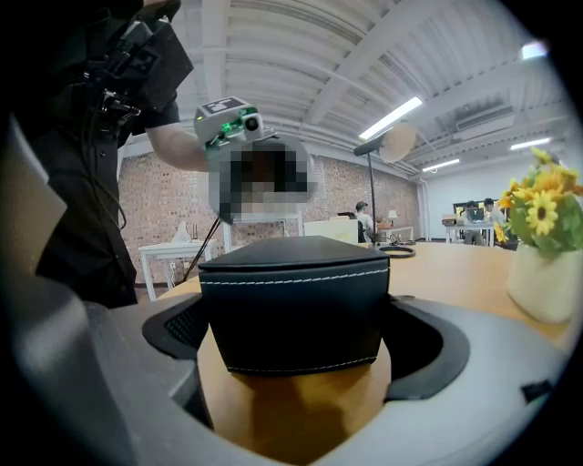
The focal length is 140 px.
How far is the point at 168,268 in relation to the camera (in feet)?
4.956

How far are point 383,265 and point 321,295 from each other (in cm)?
4.8

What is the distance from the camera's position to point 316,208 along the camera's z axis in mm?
2475

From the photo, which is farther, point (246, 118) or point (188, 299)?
point (246, 118)

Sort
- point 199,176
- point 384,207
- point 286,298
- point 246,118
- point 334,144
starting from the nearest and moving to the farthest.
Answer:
point 286,298, point 246,118, point 199,176, point 334,144, point 384,207

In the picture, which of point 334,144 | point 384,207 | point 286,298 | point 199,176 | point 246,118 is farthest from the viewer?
point 384,207

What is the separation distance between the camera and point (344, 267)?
75mm

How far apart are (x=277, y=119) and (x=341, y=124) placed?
1377 mm

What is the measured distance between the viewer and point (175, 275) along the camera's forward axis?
1557 millimetres

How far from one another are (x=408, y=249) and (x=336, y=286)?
19.54 inches

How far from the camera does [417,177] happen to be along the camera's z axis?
353.0 centimetres

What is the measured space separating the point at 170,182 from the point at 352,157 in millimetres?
3603

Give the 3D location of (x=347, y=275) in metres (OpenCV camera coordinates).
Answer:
(0.030, 0.024, 0.071)

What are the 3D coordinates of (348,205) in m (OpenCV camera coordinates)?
(1.135, -0.540, 2.727)

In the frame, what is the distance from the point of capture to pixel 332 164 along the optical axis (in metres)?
2.641

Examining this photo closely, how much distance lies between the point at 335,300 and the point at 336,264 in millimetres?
23

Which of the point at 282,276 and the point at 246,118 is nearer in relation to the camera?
the point at 282,276

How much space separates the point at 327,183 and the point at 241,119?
2675 mm

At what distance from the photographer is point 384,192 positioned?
320.1 cm

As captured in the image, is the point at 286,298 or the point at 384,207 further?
the point at 384,207

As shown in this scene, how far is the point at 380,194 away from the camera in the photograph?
10.258 feet

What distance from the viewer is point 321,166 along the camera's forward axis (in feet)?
8.360

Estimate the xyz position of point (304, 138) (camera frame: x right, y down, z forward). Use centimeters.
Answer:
(20.8, -178.8, 236.3)
